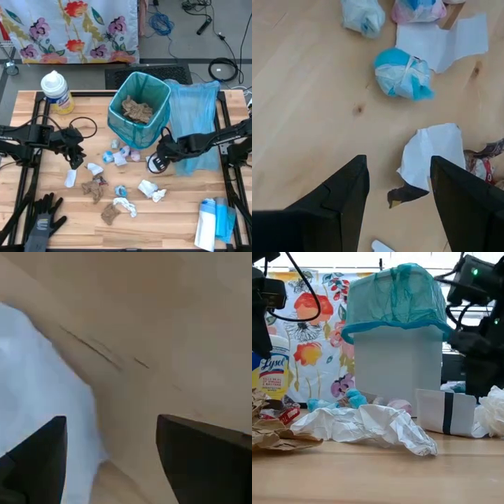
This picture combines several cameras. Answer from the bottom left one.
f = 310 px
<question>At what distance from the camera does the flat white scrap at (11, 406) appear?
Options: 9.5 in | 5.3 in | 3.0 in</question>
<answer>5.3 in</answer>
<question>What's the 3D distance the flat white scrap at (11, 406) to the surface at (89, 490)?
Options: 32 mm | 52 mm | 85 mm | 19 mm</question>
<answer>52 mm</answer>
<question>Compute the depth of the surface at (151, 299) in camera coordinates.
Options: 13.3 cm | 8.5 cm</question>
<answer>13.3 cm</answer>
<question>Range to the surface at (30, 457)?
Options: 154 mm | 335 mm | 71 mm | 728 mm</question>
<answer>71 mm</answer>
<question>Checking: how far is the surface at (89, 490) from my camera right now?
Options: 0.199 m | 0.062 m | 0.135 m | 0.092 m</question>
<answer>0.135 m</answer>
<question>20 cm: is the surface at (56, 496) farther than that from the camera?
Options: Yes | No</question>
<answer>No</answer>
